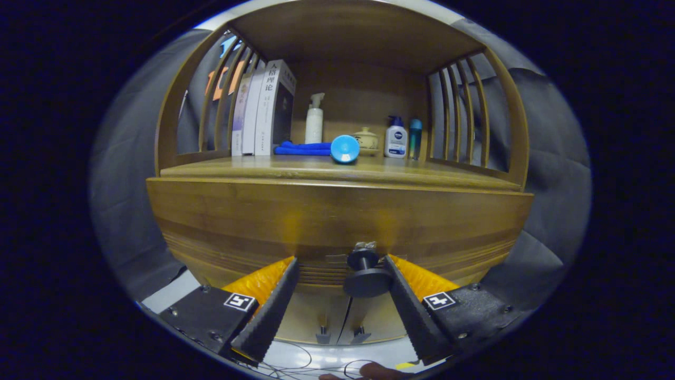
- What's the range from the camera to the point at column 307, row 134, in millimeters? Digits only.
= 411
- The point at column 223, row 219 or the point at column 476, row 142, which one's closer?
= point at column 223, row 219
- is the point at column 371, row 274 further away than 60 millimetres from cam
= yes
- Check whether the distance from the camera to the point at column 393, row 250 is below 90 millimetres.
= no
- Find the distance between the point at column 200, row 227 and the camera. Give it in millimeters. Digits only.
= 129
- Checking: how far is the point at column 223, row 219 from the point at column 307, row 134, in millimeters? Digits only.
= 349
